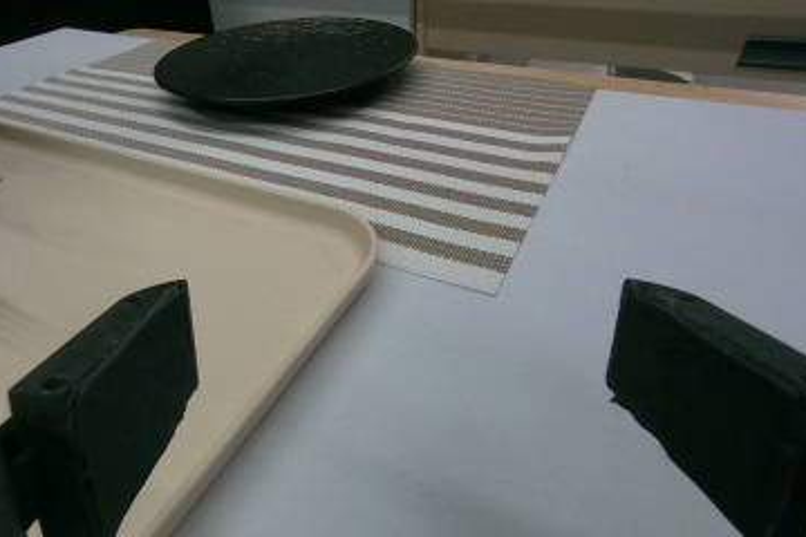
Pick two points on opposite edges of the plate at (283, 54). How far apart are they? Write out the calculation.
Actual size ≈ 20.1 cm
Edge pixels: (153, 75), (418, 47)
Apparent size = √((418 − 153)² + (75 − 47)²) = 266 px
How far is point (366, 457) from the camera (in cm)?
14.5
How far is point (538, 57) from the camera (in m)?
1.336
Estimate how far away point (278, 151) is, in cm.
30.3
